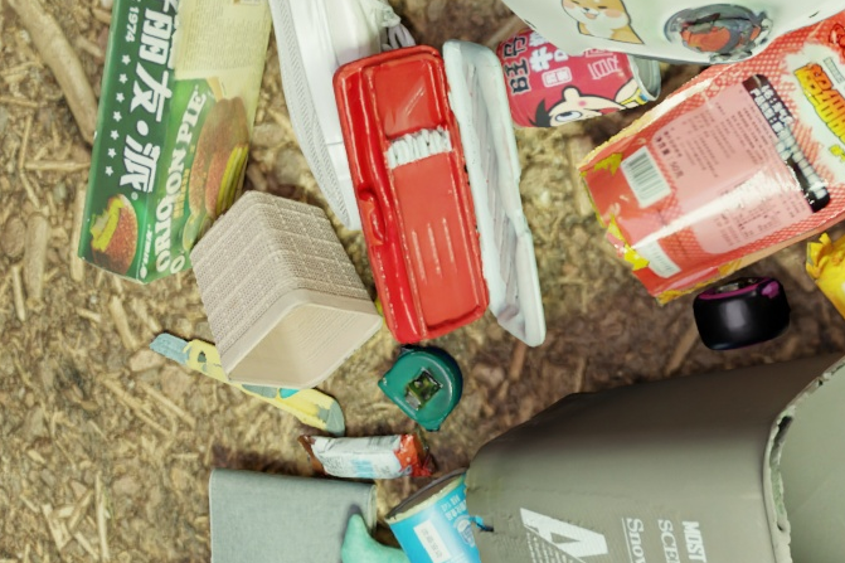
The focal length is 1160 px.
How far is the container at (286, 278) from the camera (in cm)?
81.8
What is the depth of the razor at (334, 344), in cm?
85.4
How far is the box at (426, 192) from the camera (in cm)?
74.5
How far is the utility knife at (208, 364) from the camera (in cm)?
90.5
